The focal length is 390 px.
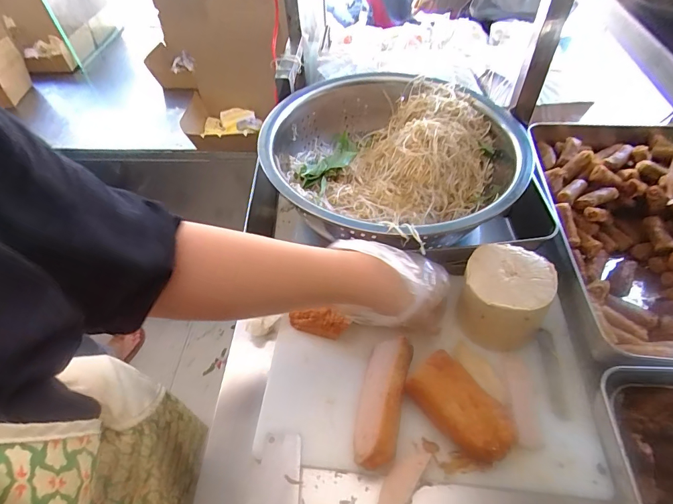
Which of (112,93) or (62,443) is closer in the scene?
(62,443)

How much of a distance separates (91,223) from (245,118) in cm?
59.7

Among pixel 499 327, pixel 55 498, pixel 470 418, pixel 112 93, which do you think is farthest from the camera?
pixel 112 93

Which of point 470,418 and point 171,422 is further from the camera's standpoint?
point 171,422

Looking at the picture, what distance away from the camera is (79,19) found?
1.00 metres

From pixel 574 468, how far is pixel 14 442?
0.45m

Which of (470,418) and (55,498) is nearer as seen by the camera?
(55,498)

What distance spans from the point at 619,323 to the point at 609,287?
0.188 ft

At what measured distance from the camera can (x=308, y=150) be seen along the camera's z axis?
68.1 centimetres

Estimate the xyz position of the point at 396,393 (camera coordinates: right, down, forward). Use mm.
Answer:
(61, 144, 397)

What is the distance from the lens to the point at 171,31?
90.8 centimetres

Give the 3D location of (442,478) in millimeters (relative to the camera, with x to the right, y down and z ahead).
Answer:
(105, 223, 384)

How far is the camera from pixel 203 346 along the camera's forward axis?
1.38m

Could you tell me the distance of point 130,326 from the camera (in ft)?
1.03

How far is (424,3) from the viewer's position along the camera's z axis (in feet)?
4.25

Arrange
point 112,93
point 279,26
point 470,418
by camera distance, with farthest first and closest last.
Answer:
point 112,93, point 279,26, point 470,418

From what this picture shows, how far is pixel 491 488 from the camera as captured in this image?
1.259ft

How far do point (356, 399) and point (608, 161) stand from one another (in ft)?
1.68

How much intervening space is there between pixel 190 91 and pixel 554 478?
0.94 meters

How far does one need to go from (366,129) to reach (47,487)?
26.44 inches

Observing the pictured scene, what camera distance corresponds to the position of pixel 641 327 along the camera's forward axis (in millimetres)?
461

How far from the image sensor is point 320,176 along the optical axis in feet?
1.94

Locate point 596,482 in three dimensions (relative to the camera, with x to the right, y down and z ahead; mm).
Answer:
(251, 223, 377)
